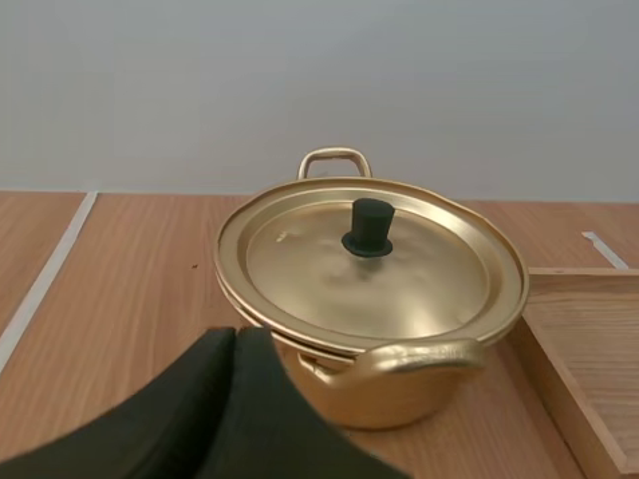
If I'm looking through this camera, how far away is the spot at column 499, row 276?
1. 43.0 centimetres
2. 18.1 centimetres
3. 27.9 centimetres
3.

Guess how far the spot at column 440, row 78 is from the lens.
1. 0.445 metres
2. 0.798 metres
1.

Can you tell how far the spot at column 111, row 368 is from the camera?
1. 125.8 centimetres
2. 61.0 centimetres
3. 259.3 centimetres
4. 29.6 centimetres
4.

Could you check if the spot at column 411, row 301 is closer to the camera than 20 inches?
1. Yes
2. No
1.

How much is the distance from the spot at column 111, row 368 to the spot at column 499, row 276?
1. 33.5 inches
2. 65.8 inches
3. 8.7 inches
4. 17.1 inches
3.

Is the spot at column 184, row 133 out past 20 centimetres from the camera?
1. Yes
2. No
1.

